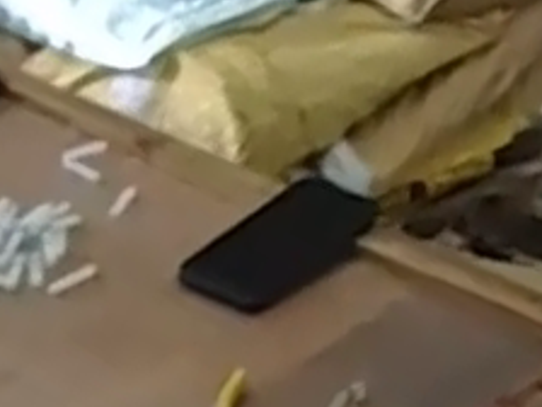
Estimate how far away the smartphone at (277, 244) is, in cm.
107.7
